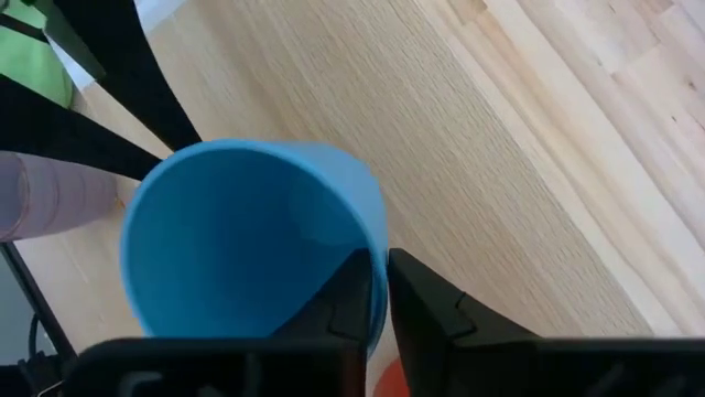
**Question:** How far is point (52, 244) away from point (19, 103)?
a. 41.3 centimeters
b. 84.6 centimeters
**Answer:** a.

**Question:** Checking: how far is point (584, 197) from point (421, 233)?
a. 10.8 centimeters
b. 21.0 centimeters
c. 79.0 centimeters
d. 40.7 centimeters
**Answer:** b.

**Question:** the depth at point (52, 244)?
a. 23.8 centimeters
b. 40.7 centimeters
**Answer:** b.

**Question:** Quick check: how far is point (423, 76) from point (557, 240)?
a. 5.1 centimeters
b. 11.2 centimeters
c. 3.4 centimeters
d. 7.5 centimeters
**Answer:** b.

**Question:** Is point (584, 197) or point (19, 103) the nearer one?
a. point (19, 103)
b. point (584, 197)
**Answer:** a.

